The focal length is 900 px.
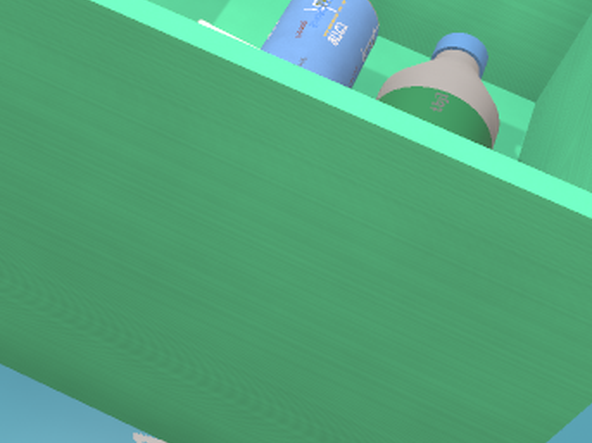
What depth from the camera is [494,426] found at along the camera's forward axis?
27.6 cm

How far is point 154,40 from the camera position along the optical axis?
0.685 ft

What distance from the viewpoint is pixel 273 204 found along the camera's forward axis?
237 millimetres

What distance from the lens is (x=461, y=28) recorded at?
530mm

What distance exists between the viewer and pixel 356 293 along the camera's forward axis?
252 mm

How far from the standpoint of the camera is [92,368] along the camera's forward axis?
13.83 inches

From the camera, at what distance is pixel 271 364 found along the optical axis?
0.298m

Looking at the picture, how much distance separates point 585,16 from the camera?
0.496 m

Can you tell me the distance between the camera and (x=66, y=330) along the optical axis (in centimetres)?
33.5
